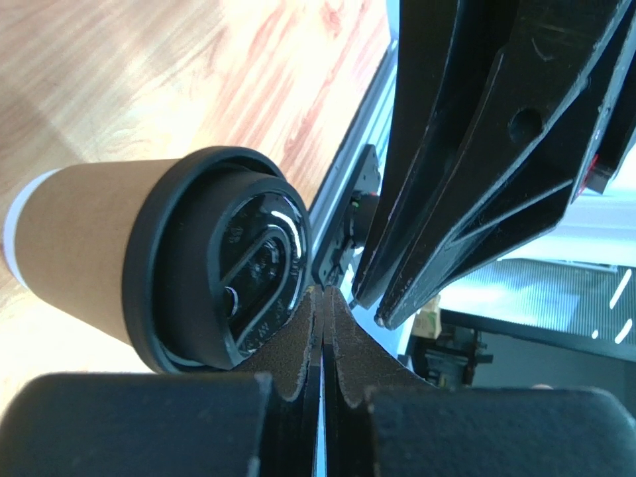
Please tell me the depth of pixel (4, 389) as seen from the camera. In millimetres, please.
Looking through the camera, pixel (4, 389) is about 181 millimetres away.

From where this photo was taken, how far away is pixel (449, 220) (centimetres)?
Pixel (449, 220) is at a depth of 13.0 centimetres.

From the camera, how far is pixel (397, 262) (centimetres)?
The camera sees pixel (397, 262) at a depth of 15.6 centimetres.

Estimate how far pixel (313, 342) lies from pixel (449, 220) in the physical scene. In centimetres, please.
From pixel (449, 220) to pixel (313, 342) it is 6.1 centimetres.

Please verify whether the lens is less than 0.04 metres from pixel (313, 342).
no

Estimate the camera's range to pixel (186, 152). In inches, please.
Pixel (186, 152) lies at roughly 10.3 inches from the camera.

